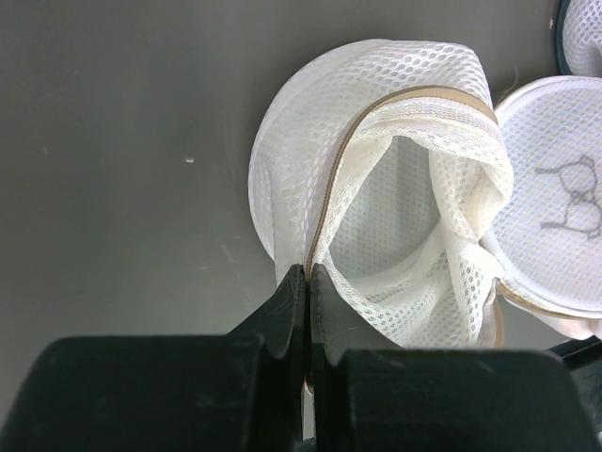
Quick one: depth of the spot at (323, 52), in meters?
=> 0.212 m
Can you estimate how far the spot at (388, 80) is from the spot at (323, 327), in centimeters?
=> 10.8 cm
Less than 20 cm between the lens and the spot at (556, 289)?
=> no
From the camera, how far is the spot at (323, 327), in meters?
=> 0.084 m
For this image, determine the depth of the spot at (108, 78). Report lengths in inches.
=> 7.0 in
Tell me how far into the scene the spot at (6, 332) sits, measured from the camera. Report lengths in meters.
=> 0.195 m
